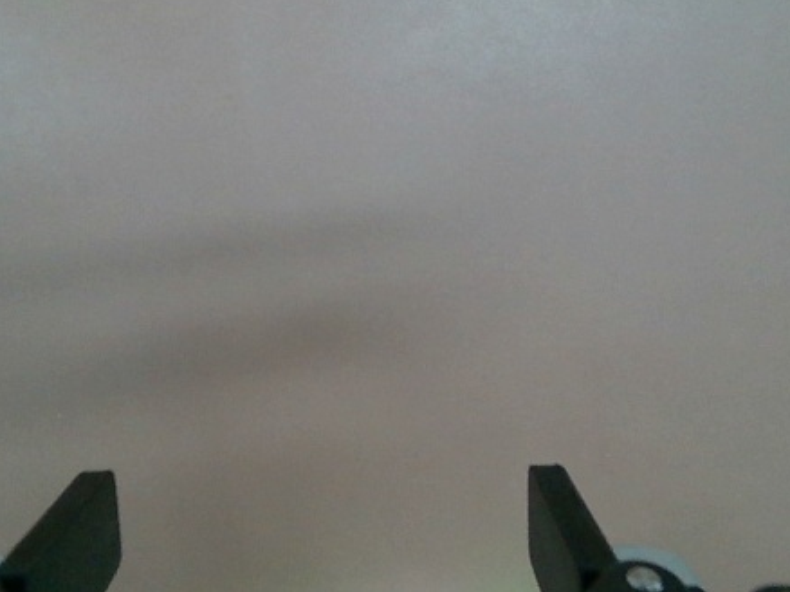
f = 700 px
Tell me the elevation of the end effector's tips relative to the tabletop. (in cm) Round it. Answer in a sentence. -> The tool tip's height over the tabletop is 48 centimetres.
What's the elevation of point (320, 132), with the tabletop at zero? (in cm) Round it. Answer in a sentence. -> Measured up from the tabletop, point (320, 132) is at 0 centimetres.
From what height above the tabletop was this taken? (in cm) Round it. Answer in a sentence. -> The camera is 63 centimetres above the tabletop.
